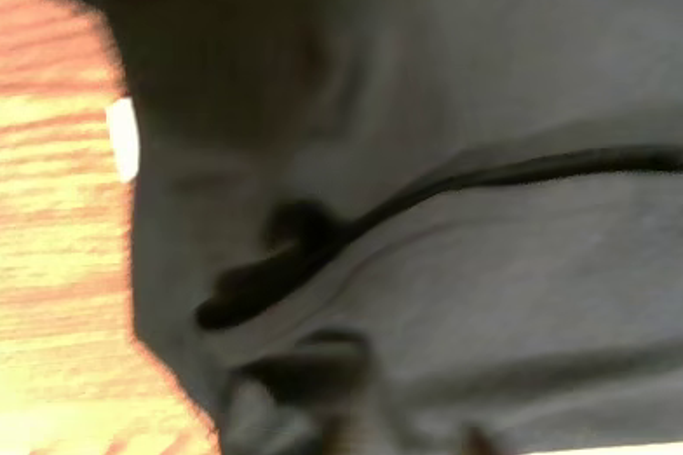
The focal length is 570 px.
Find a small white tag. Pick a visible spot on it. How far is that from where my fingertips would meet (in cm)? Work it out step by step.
Where the fingertips would meet: at (402, 440), depth ≈ 9.5 cm
Small white tag: at (121, 114), depth ≈ 16.8 cm
Ahead = object depth - fingertip depth = 16.8 - 9.5 = 7.3 cm
Right of the fingertips ≈ -8.5 cm
Down from the fingertips ≈ -7.1 cm
Distance = sqrt(ahead^2 + right^2 + down^2) = sqrt(7.3^2 + (-8.5)^2 + (-7.1)^2) = 13.3 cm
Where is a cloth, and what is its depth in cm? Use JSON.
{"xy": [551, 157], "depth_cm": 18.0}
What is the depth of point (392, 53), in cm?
16.1
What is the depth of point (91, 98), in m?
0.165
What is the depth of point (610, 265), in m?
0.206
